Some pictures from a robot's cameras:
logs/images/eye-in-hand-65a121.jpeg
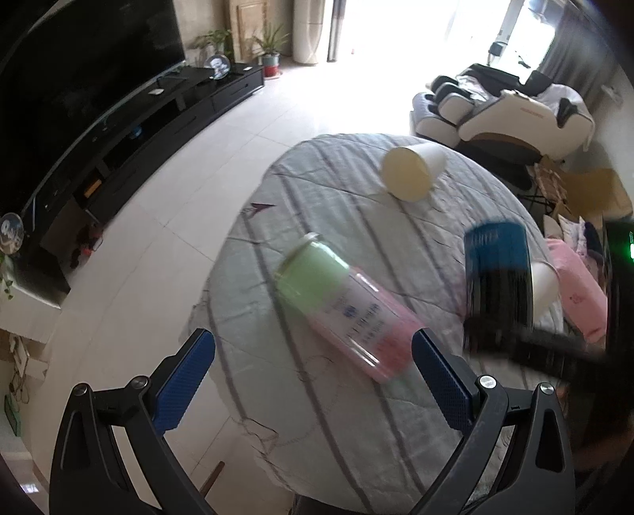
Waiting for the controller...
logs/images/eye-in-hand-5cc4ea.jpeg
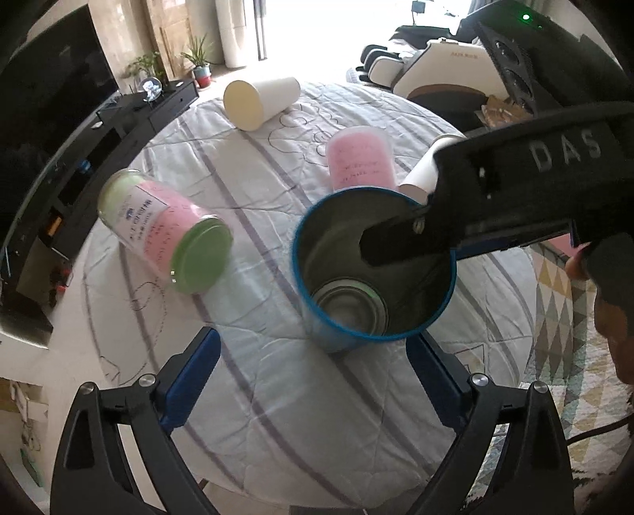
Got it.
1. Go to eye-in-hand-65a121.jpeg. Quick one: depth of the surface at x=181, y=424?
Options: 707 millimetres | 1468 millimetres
707 millimetres
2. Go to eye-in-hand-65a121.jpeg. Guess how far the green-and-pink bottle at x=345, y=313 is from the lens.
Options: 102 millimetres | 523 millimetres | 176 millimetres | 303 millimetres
176 millimetres
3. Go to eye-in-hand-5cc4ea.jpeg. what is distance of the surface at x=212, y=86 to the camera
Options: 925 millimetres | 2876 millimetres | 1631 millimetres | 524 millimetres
1631 millimetres
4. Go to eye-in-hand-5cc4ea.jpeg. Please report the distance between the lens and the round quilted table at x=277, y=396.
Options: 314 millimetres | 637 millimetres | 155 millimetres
155 millimetres
